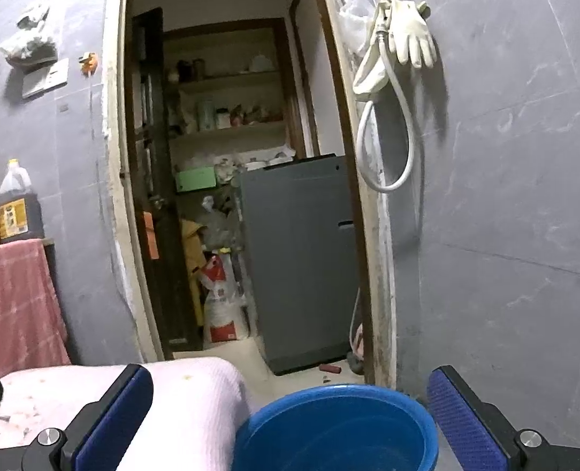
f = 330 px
The camera is separated from the surface at column 249, row 97 by 210.1 centimetres.
The camera is separated from the surface at column 174, row 68 by 198.8 centimetres.
The camera is separated from the surface at column 384, row 93 by 89.3 centimetres.
The camera is separated from the surface at column 525, row 328 by 51.6 centimetres.
